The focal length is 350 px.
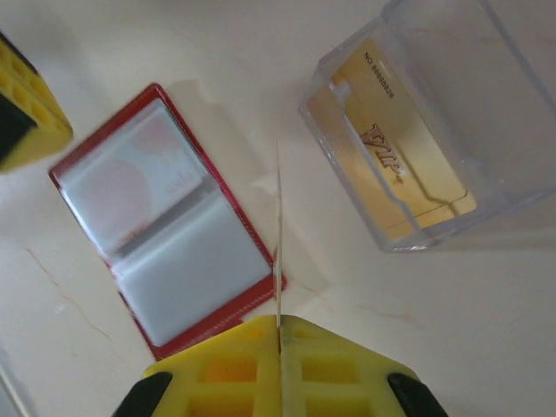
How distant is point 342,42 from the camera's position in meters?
0.209

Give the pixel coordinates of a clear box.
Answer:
(473, 75)

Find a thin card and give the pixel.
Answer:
[278,237]

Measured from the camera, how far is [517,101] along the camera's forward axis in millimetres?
191

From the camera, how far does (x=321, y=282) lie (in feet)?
0.701

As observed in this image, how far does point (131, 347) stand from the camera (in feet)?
0.786

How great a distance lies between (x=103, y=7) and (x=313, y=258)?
0.731ft

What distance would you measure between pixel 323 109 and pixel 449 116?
0.234 feet

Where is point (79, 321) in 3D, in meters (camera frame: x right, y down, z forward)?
(-0.142, 0.081, 0.248)

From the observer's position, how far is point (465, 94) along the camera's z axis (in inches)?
7.73

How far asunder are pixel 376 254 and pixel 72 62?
245 millimetres

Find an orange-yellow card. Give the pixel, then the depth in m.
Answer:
(397, 151), 0.172 m

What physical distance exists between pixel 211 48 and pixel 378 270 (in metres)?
0.174

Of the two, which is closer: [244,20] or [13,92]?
[13,92]

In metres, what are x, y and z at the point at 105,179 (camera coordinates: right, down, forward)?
(-0.114, -0.020, 0.230)

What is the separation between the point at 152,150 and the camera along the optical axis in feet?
0.731

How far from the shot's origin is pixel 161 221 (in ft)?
0.734

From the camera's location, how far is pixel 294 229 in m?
0.217

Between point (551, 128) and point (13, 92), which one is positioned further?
point (551, 128)

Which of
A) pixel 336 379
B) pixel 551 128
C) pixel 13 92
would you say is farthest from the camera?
pixel 551 128
